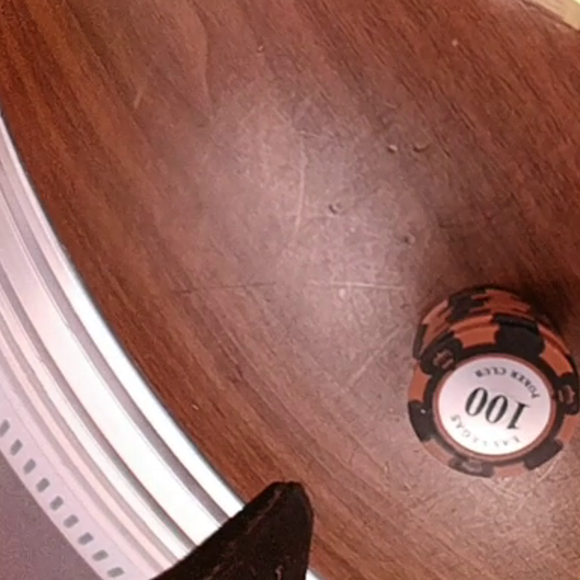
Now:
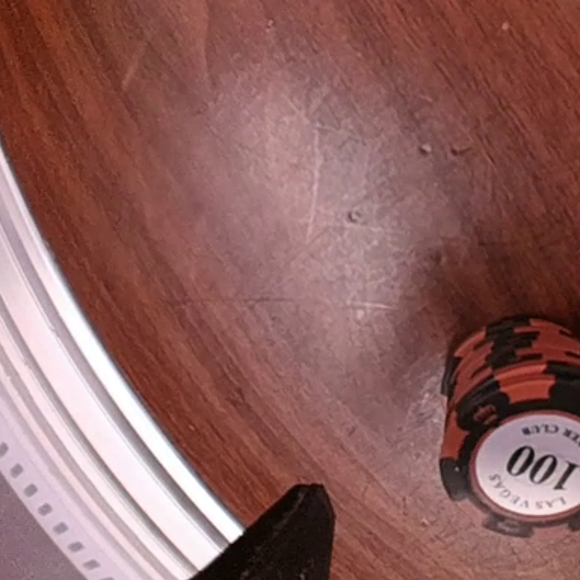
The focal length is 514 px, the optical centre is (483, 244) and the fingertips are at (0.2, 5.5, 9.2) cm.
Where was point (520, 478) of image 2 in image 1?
[478, 418]
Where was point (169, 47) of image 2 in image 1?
[174, 70]
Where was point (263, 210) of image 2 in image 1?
[258, 206]
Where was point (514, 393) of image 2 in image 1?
[466, 339]
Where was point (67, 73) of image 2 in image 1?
[81, 94]
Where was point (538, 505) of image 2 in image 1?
[495, 444]
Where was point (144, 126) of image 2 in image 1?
[153, 139]
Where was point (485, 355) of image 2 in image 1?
[446, 316]
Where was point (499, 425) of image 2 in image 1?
[455, 368]
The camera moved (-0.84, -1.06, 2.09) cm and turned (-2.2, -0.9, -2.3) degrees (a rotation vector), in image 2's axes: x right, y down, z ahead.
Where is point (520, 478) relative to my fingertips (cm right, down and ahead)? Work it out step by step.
Same point in image 1: (478, 418)
Lens distortion: too large to triangulate
Depth ≈ 9.1 cm
Right of the camera ≈ 0.7 cm
Down from the camera ≈ 4.5 cm
Offset = (right, down, depth) - fingertips = (0.7, 4.5, 9.1) - (0.2, 5.5, 9.2) = (0.5, -1.0, -0.1) cm
Between the fingers? yes
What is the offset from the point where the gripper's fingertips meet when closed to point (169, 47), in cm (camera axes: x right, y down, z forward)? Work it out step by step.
Same point in image 1: (174, 70)
Lens distortion: too large to triangulate
Depth ≈ 11.4 cm
Right of the camera ≈ -8.5 cm
Down from the camera ≈ -5.3 cm
Offset = (right, down, depth) - fingertips = (-8.5, -5.3, 11.4) - (0.2, 5.5, 9.2) = (-8.7, -10.8, 2.2) cm
Between the fingers? no
